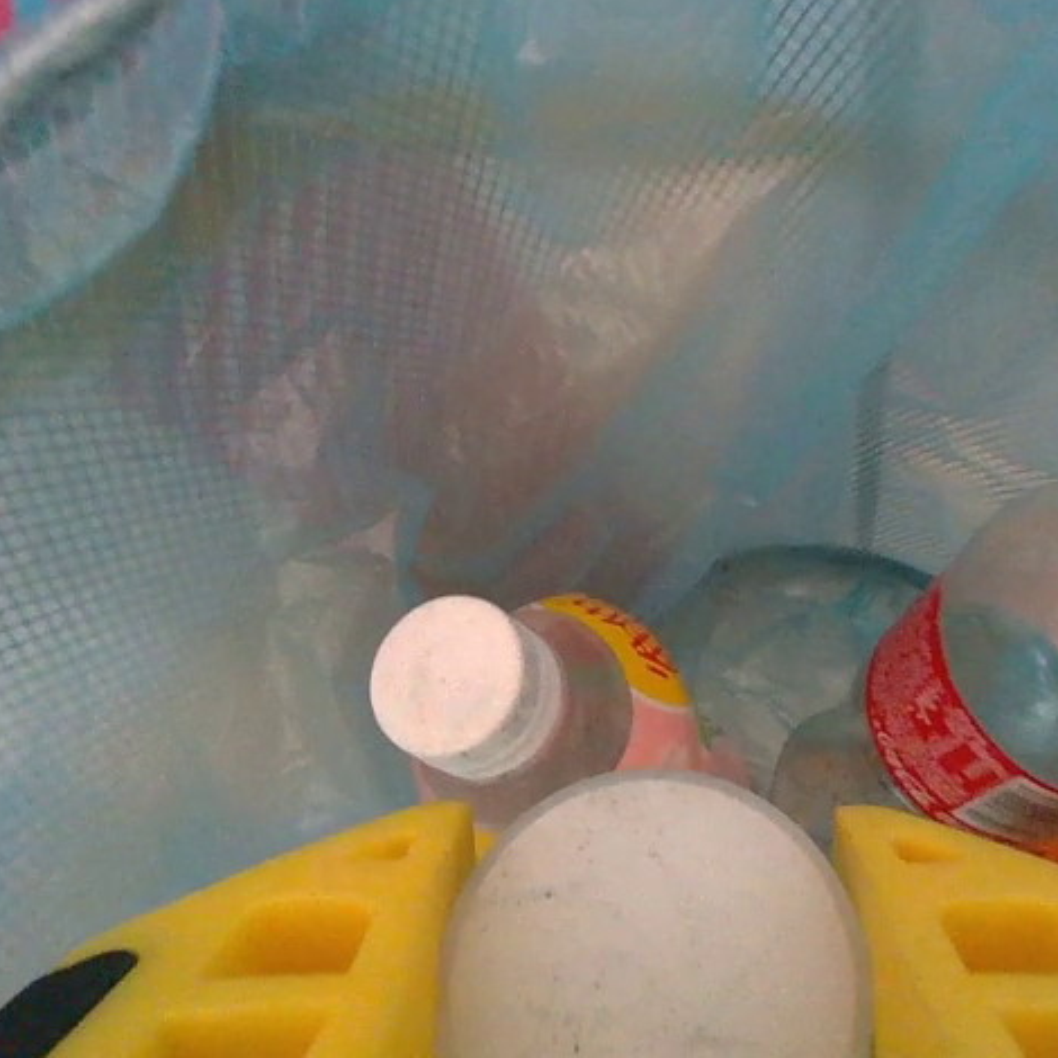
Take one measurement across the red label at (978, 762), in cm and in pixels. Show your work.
True size ≈ 5.6 cm
Endpoints: (883, 641), (1036, 836)
Apparent size = √((1036 − 883)² + (836 − 641)²) = 248 px
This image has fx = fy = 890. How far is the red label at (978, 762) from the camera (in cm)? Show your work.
Depth = focal length × true size / apparent size = 890 × 5.6 / 248 = 20.1 cm
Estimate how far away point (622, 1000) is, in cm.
6.9
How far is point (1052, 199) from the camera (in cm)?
14.5
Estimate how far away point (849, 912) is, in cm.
7.5
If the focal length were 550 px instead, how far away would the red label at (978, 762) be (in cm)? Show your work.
Depth = focal length × true size / apparent size = 550 × 5.6 / 248 = 12.4 cm
